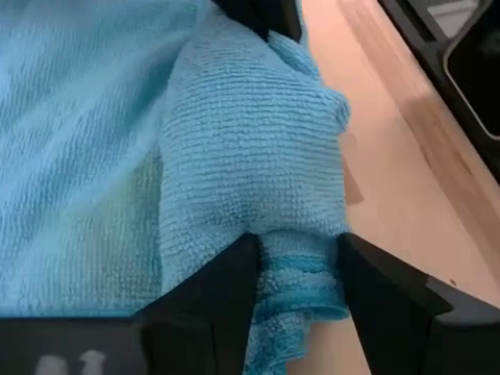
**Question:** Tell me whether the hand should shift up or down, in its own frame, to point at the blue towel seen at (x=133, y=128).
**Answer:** Go up.

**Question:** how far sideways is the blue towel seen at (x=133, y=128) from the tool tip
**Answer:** Looks like 6.0 cm left.

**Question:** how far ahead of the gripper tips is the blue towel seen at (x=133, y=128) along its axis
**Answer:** Looks like 3.2 cm.

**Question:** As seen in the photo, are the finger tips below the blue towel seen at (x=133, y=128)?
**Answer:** Yes.

